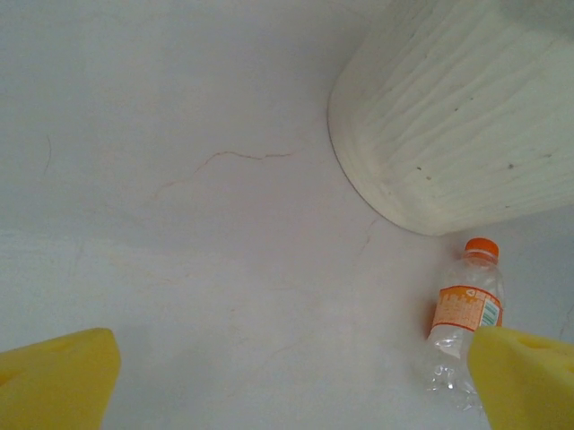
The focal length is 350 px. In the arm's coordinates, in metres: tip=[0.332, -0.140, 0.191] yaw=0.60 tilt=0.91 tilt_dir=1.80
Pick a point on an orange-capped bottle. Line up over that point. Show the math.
Orange-capped bottle: at (464, 327)
Spot straight below the gripper: (186, 352)
Error right in the image ≈ 0.207 m
Error up in the image ≈ 0.017 m
Image right, in the arm's axes = (cos(yaw), sin(yaw)) = (cos(0.60), sin(0.60)) = (0.825, 0.565)
Image up, in the arm's axes = (-sin(yaw), cos(yaw)) = (-0.565, 0.825)
Move = error right × image right + error up × image up = 0.207 × (0.825, 0.565) + 0.017 × (-0.565, 0.825) = (0.161, 0.131) m
Goal = tip + move = (0.332, -0.140) + (0.161, 0.131) = (0.493, -0.009) m
Distance to move = √(0.161² + 0.131²) = 0.208 m
Already lined up (within 0.02 m)? 0.208 ≥ 0.02, so no
